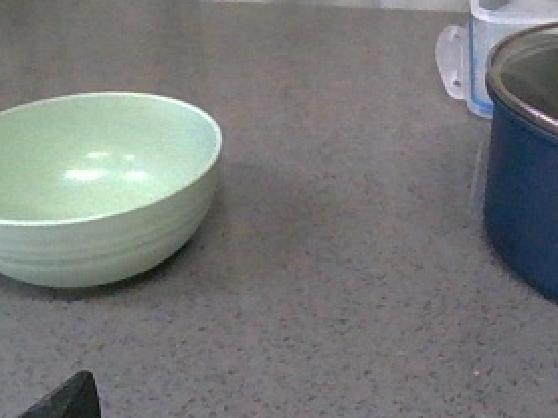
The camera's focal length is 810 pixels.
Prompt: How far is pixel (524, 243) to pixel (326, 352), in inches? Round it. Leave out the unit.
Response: 4

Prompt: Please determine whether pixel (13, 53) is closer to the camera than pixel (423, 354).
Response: no

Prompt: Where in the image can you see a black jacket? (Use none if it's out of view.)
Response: none

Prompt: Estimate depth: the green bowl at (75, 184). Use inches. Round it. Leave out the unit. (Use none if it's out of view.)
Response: 18

